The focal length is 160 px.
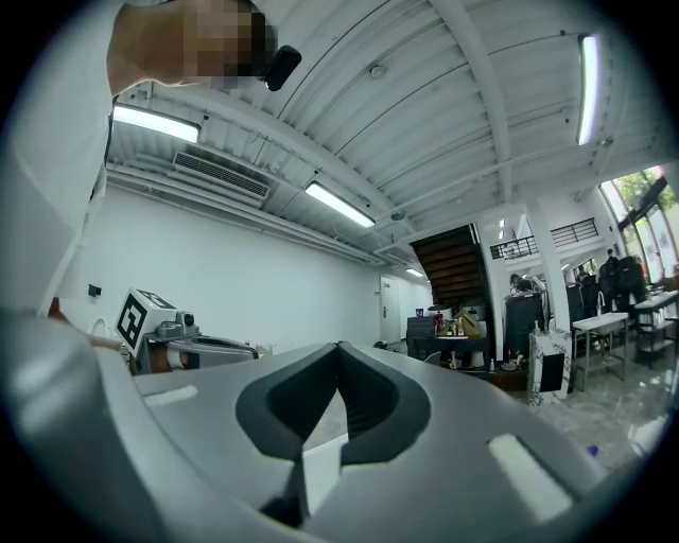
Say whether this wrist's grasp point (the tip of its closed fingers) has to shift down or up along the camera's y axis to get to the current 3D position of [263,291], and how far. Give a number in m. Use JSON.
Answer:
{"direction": "down", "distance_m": 0.339}

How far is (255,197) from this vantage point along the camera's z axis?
6.516 ft

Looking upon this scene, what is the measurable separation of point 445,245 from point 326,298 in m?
2.79

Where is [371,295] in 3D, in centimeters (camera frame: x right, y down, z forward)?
(86.4, 76.9, 426.8)

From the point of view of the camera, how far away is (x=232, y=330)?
201.3cm

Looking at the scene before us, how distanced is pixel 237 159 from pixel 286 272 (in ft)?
6.29

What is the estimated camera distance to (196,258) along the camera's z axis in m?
1.85

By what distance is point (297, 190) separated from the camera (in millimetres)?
1949

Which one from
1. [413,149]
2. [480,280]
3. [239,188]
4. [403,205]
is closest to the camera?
[413,149]

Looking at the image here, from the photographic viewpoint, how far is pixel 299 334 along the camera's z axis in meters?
2.71

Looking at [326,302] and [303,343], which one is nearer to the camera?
[303,343]

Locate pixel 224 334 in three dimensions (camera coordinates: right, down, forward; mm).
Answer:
(-1664, 974, 1918)

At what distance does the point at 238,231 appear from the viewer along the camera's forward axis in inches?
92.11

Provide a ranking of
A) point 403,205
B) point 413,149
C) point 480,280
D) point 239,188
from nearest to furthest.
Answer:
point 413,149 < point 239,188 < point 403,205 < point 480,280

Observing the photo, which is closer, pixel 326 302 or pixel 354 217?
pixel 354 217

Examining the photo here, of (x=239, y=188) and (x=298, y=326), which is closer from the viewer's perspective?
(x=239, y=188)

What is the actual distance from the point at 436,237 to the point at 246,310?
12.699 feet

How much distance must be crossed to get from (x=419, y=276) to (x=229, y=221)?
20.005 feet

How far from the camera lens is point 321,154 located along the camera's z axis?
148.7cm

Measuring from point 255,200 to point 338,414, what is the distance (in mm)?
3008

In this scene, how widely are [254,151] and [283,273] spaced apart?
6.327ft

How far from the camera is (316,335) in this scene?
9.595 feet

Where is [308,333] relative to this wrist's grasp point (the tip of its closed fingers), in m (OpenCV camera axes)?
(-0.583, 1.182, 2.714)

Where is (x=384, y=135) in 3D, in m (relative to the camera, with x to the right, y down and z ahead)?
(0.464, -1.375, 1.363)

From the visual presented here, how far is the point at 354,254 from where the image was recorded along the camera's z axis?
11.719ft

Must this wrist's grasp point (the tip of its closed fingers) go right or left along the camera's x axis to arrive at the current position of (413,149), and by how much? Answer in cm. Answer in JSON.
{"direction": "right", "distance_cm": 83.4}

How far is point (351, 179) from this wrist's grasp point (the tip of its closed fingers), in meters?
1.99
